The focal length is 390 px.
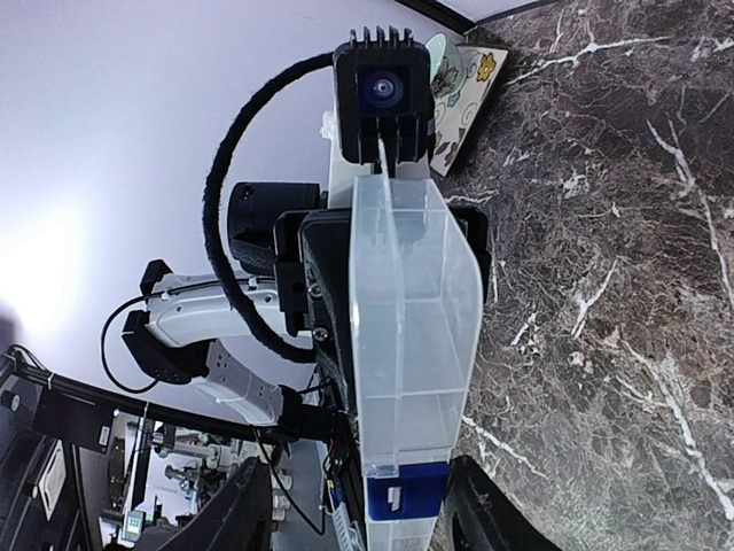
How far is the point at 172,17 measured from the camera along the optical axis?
549 mm

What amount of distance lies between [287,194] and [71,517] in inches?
240.60

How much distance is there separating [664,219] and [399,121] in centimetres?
22.3

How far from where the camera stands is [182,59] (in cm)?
58.6

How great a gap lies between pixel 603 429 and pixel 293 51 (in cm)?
71.6

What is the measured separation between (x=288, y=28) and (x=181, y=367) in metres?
0.593

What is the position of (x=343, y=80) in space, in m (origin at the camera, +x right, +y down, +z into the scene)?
(-0.005, -0.072, 0.132)

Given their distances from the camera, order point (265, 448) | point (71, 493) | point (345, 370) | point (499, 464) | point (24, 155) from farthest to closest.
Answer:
point (71, 493) > point (265, 448) > point (24, 155) > point (499, 464) > point (345, 370)

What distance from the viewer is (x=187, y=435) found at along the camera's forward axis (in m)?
1.328

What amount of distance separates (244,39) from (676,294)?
72.0 centimetres

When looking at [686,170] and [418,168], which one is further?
[686,170]

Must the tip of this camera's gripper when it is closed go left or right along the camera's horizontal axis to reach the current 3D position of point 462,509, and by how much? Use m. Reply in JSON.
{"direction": "right", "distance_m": 0.024}

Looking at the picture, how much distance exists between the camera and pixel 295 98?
2.175ft

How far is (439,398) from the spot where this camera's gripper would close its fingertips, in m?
0.037

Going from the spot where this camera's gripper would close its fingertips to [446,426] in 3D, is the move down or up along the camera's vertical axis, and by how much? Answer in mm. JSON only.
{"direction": "up", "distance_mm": 20}

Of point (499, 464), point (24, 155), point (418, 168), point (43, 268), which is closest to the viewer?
point (418, 168)

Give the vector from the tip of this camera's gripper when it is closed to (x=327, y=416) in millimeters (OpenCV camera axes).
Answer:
(-50, 192, 562)

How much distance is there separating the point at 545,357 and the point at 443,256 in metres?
0.286

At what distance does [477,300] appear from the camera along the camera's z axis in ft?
0.220

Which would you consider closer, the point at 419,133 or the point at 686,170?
the point at 419,133

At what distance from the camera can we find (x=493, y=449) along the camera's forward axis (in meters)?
0.324

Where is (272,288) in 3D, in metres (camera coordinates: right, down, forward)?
(-0.068, 0.010, 0.314)

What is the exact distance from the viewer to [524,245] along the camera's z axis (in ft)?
1.205

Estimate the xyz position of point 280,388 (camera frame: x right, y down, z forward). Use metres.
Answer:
(-0.120, 0.178, 0.601)

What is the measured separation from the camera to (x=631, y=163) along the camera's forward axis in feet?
0.847

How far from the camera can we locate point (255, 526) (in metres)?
0.077

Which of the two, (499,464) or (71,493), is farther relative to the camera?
(71,493)
